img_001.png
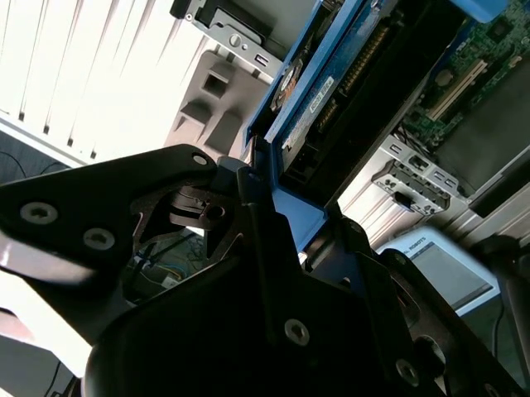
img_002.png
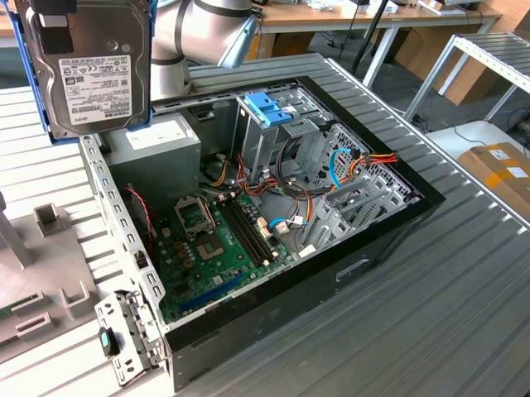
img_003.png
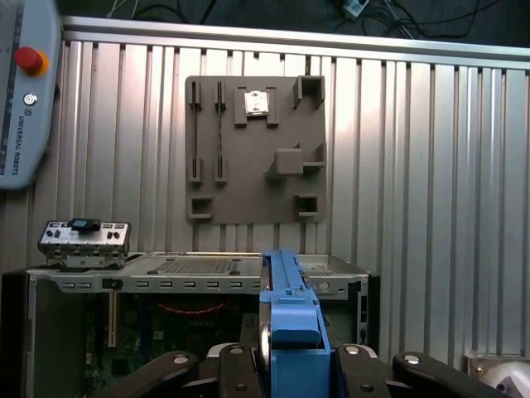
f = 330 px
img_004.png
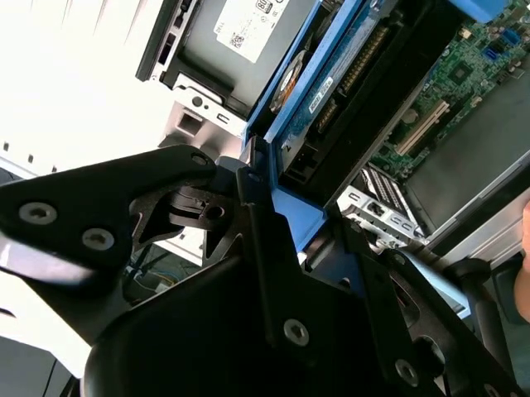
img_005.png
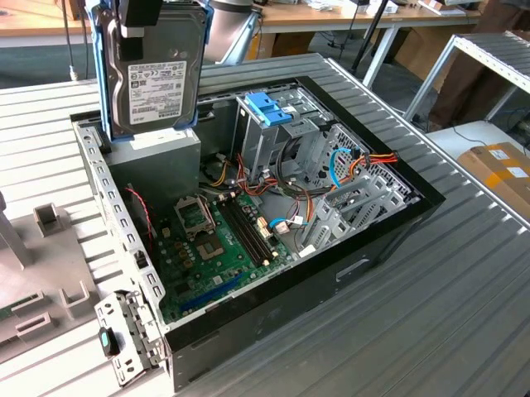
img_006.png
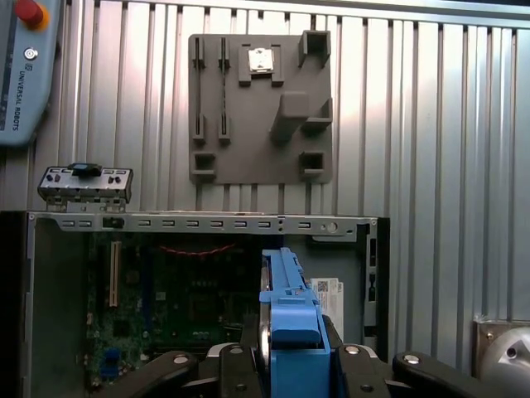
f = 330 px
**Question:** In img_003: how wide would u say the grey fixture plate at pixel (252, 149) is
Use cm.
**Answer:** Just about 20.1cm.

